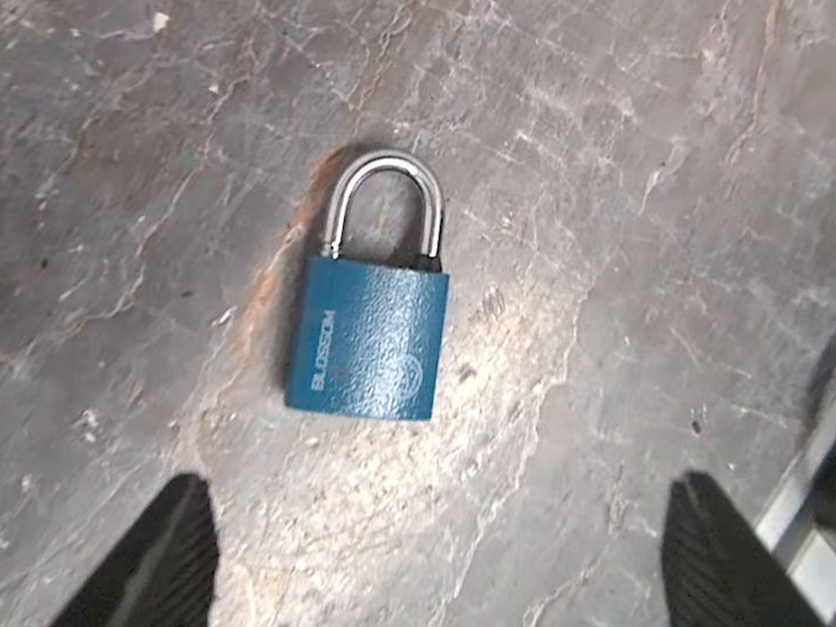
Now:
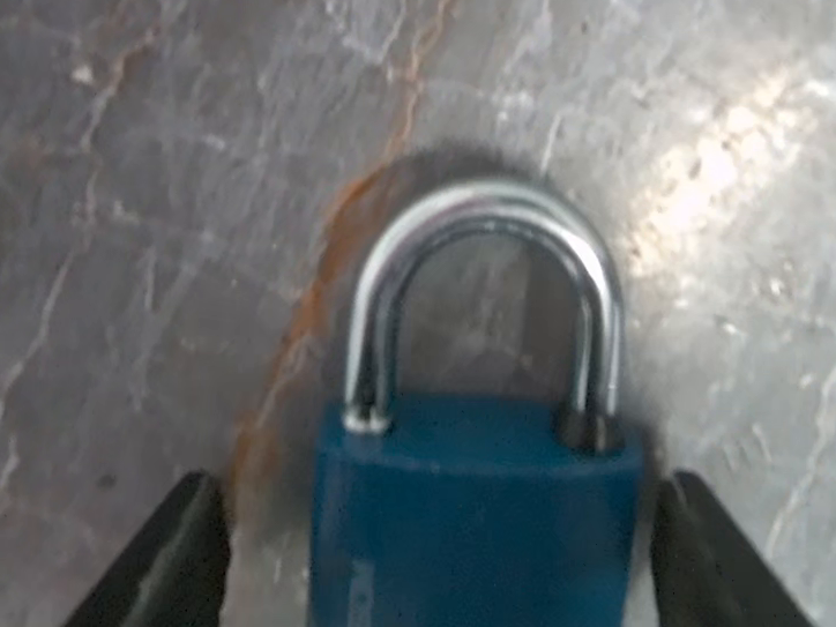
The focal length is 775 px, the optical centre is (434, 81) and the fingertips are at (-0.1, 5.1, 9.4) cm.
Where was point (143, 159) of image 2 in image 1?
[235, 131]
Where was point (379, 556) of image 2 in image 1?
[338, 307]
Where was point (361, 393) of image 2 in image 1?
[330, 237]
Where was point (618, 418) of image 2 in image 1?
[440, 264]
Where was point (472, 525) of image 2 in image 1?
[381, 294]
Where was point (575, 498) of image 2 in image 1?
[423, 285]
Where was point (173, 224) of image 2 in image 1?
[244, 163]
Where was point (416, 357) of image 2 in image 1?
[349, 238]
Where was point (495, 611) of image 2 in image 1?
[387, 337]
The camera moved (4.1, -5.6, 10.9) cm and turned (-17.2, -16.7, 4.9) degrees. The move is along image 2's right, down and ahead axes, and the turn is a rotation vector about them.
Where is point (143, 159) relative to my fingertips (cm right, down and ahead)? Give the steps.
In image 1: (235, 131)
Lens distortion: small
Without the rotation = (235, 131) rotated by (17.2, 16.7, -4.9) degrees = (459, -97)
Shift in x = 459 - 143 = 316 px
Pixels from centre = 459 - 434 = 25 px
Depth = (focal length · move right - pixels from centre · move ahead) / shift = (775 · 4.1 - 25 · 10.9) / 316 = (3177.5 - 272.5) / 316 = 2905 / 316 = 9.2 cm
Right of the camera = (x - centre x) · depth / focal length = (143 - 434) · 9.2 / 775 = -3.5 cm
Down from the camera = (y - centre y) · depth / focal length = (159 - 81) · 9.2 / 775 = 0.9 cm
From the fingertips = (right, down, depth) - fingertips = (-3.5, 0.9, 9.2) - (-0.1, 5.1, 9.4) = (-3.4, -4.2, -0.2) cm
Would closing now pinch that exact spot? no
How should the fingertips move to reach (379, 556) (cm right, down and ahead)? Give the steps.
In image 1: (338, 307)
Lens distortion: small
Without the rotation = (338, 307) rotated by (17.2, 16.7, -4.9) degrees = (576, 65)
Shift in y = 65 - 556 = -491 px
Pixels from centre = 65 - 81 = -16 px
Depth = (focal length · move down - pixels from centre · move ahead) / shift = (775 · (-5.6) - (-16) · 10.9) / (-491) = (-4340 - (-174.4)) / (-491) = -4165.6 / (-491) = 8.5 cm
Right of the camera ≈ -0.6 cm
Down from the camera ≈ 4.9 cm
From the fingertips = (right, down, depth) - fingertips = (-0.6, 4.9, 8.5) - (-0.1, 5.1, 9.4) = (-0.5, -0.2, -0.9) cm
Would closing now pinch that exact spot? yes
